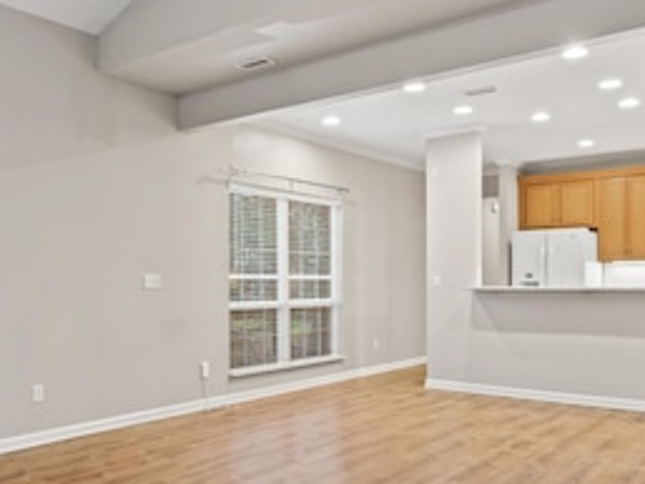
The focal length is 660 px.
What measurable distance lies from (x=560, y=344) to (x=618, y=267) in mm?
2538

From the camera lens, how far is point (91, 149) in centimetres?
518

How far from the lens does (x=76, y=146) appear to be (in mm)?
5078

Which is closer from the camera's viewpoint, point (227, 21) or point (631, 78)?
point (227, 21)

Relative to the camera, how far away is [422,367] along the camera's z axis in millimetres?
8890

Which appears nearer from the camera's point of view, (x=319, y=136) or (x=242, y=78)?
(x=242, y=78)

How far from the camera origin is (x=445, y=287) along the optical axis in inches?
282

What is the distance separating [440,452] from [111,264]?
115 inches

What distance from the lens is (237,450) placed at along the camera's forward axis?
177 inches

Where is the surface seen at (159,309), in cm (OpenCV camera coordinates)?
(-140, 60, 563)

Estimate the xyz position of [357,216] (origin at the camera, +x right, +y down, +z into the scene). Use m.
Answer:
(0.44, -0.28, 8.18)

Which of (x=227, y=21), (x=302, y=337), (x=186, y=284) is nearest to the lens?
(x=227, y=21)

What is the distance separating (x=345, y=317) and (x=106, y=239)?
3437 mm

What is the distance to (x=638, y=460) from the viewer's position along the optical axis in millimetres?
4069

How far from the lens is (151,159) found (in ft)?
18.6

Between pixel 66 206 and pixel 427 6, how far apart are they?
9.71 ft

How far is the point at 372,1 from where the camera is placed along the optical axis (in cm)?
381

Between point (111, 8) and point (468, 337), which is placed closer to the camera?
point (111, 8)

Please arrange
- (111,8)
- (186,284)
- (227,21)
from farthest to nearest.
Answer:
(186,284) → (111,8) → (227,21)

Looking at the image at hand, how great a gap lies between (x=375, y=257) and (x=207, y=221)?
2.90 meters

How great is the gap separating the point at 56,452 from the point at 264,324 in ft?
9.29

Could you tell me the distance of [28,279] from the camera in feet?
15.5

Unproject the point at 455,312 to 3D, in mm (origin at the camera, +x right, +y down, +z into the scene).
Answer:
(1425, 778, 6989)
